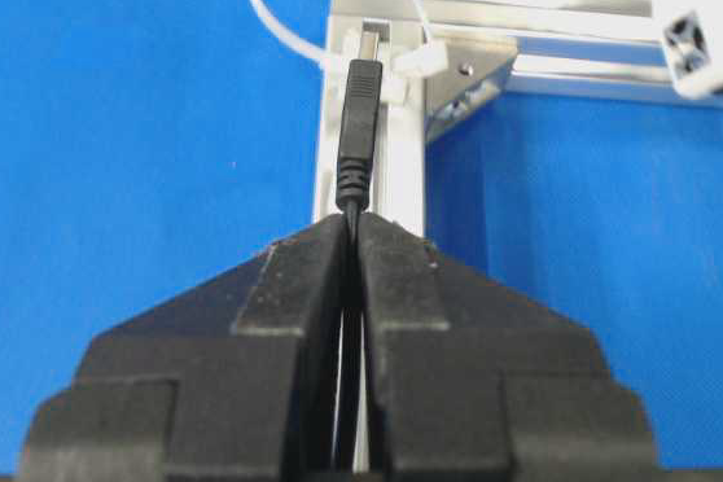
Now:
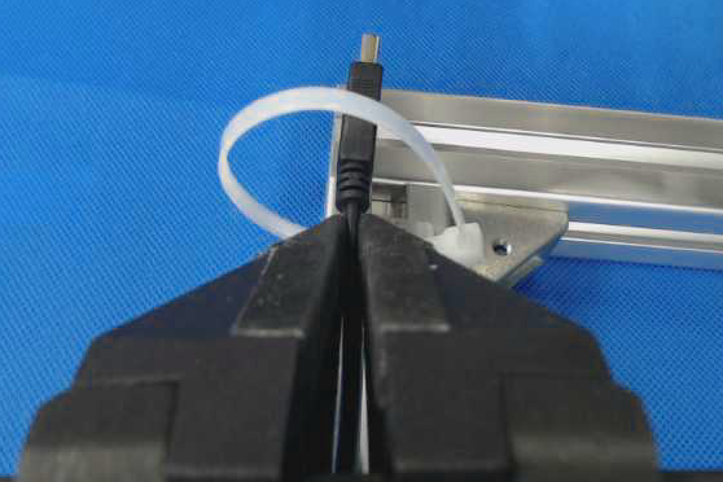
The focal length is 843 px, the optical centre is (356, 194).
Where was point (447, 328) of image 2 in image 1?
on the gripper
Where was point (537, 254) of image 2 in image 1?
[494, 80]
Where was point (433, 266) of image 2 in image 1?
on the gripper
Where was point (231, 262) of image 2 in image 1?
[253, 94]
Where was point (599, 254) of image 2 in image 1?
[546, 88]
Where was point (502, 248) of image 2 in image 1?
[465, 71]
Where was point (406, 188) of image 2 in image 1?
[390, 26]
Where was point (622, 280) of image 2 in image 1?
[565, 110]
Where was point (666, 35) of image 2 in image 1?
out of view
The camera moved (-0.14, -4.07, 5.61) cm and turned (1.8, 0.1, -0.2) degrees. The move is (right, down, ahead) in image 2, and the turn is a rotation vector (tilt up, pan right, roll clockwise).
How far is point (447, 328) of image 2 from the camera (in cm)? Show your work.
In image 1: it moves with the camera, so can't triangulate
Depth by eye ≈ 9.5 cm
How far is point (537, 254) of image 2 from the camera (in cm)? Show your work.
In image 1: (494, 80)
Lens distortion: small
Corrected for the turn = (494, 80) rotated by (-1.8, -0.1, 0.2) degrees = (492, 107)
Shift in y = 107 - 254 = -147 px
Pixels from centre = 107 - 194 = -87 px
Depth = (focal length · move down - pixels from centre · move ahead) / shift = (843 · (-4.07) - (-87) · 5.61) / (-147) = (-3431.01 - (-488.07)) / (-147) = -2942.94 / (-147) = 20.0 cm
